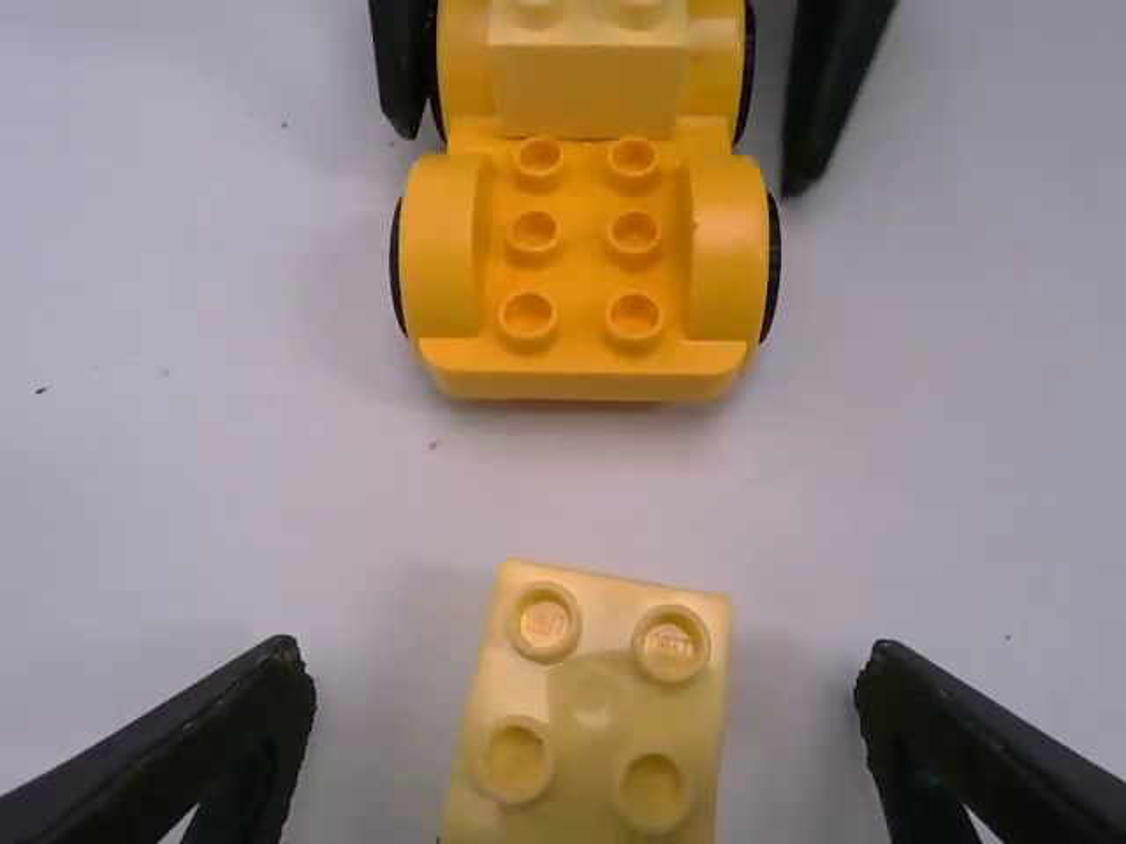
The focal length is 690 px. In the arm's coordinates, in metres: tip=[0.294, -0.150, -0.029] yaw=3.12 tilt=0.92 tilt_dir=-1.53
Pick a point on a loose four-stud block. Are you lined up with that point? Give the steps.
Loose four-stud block: pixel (600, 695)
Spot straight below the gripper: (581, 677)
Offset right in the picture ≈ 0.003 m
Offset up in the picture ≈ -0.003 m
Picture right, in the arm's axes = (cos(yaw), sin(yaw)) = (cos(3.12), sin(3.12)) = (-1.000, 0.022)
Picture up, in the arm's axes = (-sin(yaw), cos(yaw)) = (-0.022, -1.000)
Move = offset right × picture right + offset up × picture up = 0.003 × (-1.000, 0.022) + (-0.003) × (-0.022, -1.000) = (-0.003, 0.003) m
Goal = tip + move = (0.294, -0.150) + (-0.003, 0.003) = (0.291, -0.147) m
Length of the move = √((-0.003)² + 0.003²) = 0.004 m
Lined up (within 0.02 m)? 0.004 < 0.02, so yes
